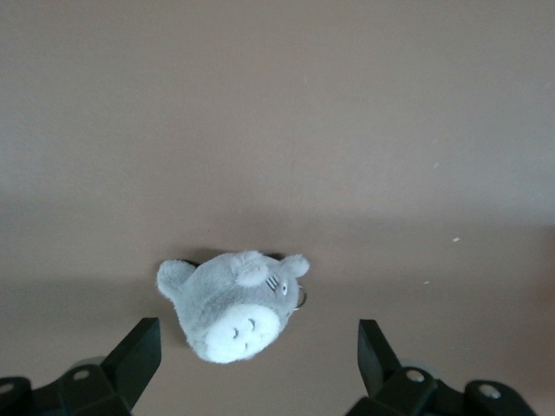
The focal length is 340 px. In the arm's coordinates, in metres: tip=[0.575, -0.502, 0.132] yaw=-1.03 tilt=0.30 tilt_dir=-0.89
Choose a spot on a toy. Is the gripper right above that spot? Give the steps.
Toy: pixel (230, 303)
Spot straight below the gripper: (238, 303)
Gap right in the picture ~ -0.006 m
Gap up in the picture ~ 0.000 m
Picture right, in the arm's axes = (cos(yaw), sin(yaw)) = (cos(-1.03), sin(-1.03)) = (0.515, -0.857)
Picture up, in the arm's axes = (-sin(yaw), cos(yaw)) = (0.857, 0.515)
Move = gap right * picture right + gap up * picture up = -0.006 * (0.515, -0.857) + 0.000 * (0.857, 0.515) = (-0.003, 0.005) m
New position = tip + move = (0.575, -0.502) + (-0.003, 0.005) = (0.572, -0.497) m
Length of the move = sqrt((-0.003)**2 + 0.005**2) = 0.006 m
Lined up (within 0.02 m)? 0.006 < 0.02, so yes
